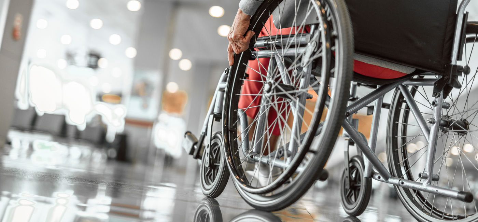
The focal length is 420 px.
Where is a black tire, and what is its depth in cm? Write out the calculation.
Location: (215, 171)
Edges: (211, 197), (218, 132)
Apparent size = √((218 − 211)² + (197 − 132)²) = 65 px
True size ≈ 20.0 cm
Depth = focal length × true size / apparent size = 420 × 20.0 / 65 = 129.2 cm
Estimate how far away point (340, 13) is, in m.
0.870
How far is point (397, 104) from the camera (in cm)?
135.0
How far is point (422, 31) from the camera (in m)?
1.097
